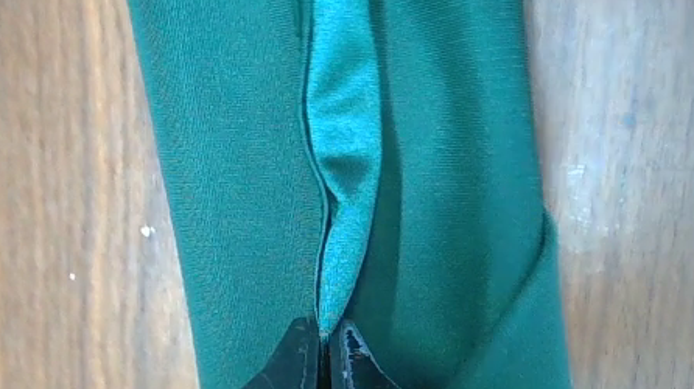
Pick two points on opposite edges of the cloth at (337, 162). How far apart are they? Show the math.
True size ~ 9.4 cm
Endpoints: (165, 182), (533, 140)
Size in pixels = sqrt((533 - 165)**2 + (182 - 140)**2) = 370 px
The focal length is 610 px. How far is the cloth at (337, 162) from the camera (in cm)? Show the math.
Distance from the camera = focal length * true size / size in pixels = 610 * 9.4 / 370 = 15.5 cm
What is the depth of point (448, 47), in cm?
14.0
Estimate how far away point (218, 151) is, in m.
0.157
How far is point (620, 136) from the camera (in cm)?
14.1
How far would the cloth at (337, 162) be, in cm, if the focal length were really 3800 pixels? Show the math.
Distance from the camera = focal length * true size / size in pixels = 3800 * 9.4 / 370 = 96.5 cm
